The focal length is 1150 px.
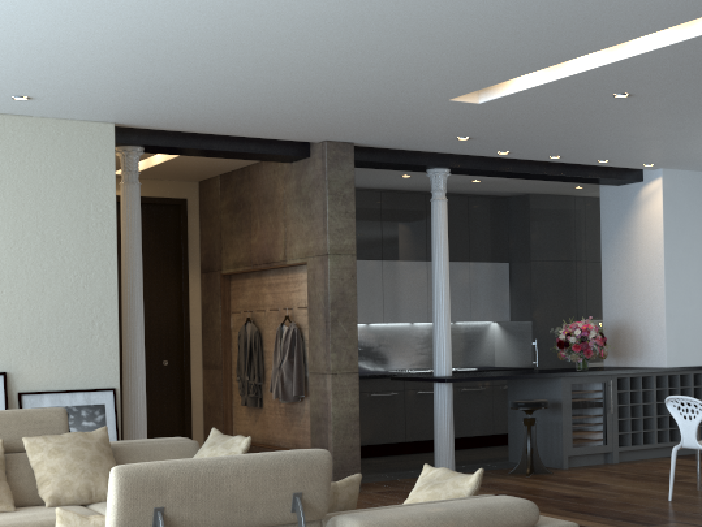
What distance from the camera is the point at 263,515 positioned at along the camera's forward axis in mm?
4053

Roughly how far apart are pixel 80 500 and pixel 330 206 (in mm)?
3784

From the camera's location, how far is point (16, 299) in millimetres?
8621

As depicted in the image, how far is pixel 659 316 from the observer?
11.7 metres

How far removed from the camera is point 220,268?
11.9m

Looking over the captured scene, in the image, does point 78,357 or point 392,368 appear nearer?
point 78,357

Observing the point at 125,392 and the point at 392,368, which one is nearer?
the point at 125,392

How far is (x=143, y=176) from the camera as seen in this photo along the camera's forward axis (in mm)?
12018

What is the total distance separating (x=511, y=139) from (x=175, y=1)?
4.66 meters

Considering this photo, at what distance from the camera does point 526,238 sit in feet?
45.1

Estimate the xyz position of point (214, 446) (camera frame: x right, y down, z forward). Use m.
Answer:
(-0.84, 1.13, 7.17)

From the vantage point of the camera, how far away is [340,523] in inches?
162

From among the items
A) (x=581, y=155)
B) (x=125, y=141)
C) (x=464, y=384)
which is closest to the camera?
(x=125, y=141)

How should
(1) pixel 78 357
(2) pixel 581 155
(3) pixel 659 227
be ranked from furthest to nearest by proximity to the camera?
(3) pixel 659 227 → (2) pixel 581 155 → (1) pixel 78 357

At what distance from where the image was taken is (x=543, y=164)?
11347mm

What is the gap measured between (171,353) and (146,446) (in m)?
4.93

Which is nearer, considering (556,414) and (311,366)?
(311,366)

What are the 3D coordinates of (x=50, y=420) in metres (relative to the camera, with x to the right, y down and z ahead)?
(-1.82, 0.96, 7.19)

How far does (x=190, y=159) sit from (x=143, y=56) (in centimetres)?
398

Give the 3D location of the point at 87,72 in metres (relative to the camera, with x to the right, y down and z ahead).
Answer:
(-1.60, -1.17, 7.35)

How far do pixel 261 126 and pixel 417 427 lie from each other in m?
4.78

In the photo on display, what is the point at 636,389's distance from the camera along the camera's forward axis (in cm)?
1151

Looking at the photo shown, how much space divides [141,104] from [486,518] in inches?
197
